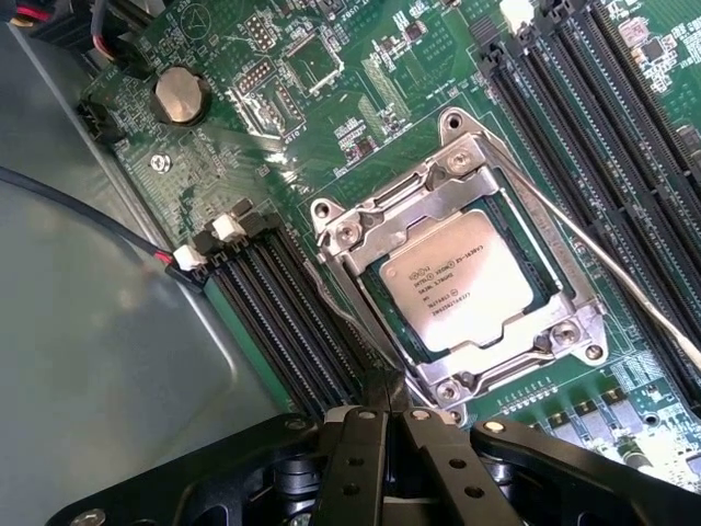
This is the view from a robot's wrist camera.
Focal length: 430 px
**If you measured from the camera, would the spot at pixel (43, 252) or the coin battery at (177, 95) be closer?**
the spot at pixel (43, 252)

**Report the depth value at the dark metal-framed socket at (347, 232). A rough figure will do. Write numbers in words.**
sixteen centimetres

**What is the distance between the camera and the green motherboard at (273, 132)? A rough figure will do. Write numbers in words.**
sixteen centimetres

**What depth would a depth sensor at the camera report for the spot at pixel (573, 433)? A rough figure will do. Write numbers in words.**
sixteen centimetres

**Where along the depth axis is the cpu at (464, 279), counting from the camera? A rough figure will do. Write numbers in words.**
fifteen centimetres

